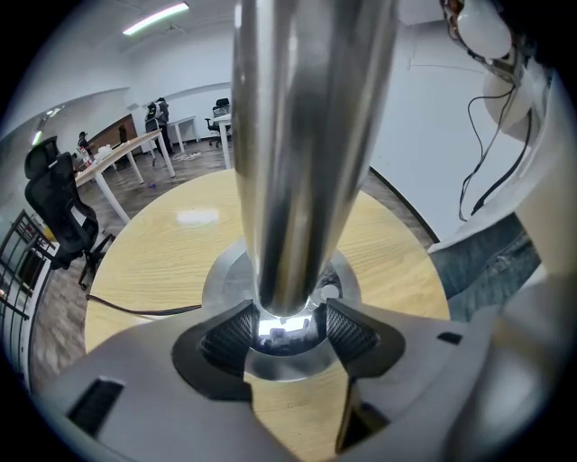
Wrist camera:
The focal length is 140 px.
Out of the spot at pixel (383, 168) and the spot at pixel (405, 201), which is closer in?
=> The spot at pixel (405, 201).
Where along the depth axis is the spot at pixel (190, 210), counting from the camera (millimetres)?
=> Approximately 221 mm.
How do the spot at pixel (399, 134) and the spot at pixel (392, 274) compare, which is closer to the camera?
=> The spot at pixel (392, 274).
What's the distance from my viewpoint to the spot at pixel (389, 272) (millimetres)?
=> Approximately 171 mm.
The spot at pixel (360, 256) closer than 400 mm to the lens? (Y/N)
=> Y.
